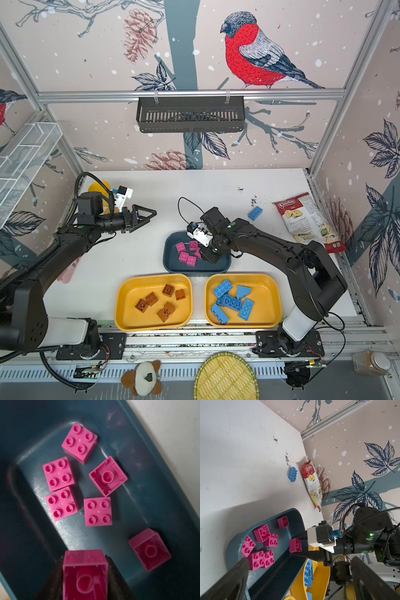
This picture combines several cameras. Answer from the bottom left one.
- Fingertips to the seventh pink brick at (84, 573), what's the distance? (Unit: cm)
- 1.6 centimetres.
